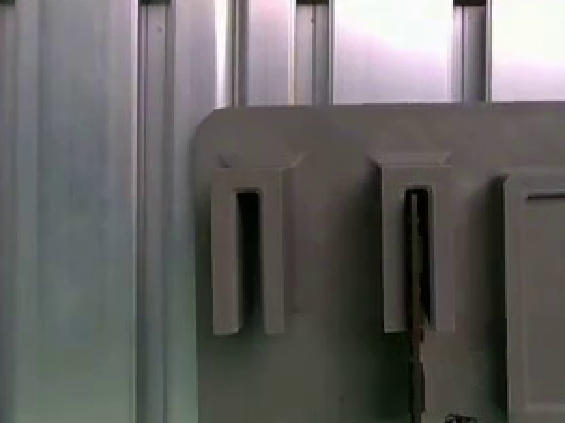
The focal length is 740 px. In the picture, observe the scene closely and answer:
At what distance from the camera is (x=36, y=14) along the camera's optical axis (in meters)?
0.19

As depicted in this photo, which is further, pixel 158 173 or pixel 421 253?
pixel 158 173

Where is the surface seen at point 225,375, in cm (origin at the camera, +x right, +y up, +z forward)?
(-1.3, -4.0, 18.7)

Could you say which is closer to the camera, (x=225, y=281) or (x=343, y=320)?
(x=225, y=281)

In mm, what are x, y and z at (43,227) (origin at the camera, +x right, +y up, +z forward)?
(-59, -4, 192)

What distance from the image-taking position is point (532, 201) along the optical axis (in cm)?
16.6

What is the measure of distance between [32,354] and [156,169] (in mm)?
56

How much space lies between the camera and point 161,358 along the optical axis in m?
0.19

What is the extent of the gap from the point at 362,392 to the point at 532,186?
65 mm

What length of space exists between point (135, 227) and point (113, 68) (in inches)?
1.57

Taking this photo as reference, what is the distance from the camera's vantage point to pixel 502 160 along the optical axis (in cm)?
17.4

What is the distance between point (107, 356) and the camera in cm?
19.3

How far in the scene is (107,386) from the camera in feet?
0.64

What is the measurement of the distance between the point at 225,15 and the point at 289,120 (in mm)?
32

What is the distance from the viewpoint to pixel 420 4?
0.18 m

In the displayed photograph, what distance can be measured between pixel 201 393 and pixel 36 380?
42 mm

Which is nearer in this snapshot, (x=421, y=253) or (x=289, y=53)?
(x=421, y=253)

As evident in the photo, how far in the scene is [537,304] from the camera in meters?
0.17

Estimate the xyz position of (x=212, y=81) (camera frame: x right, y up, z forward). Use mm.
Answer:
(-17, 32, 185)

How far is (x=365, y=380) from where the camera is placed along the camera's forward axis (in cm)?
18.3

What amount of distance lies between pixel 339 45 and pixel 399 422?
93 mm
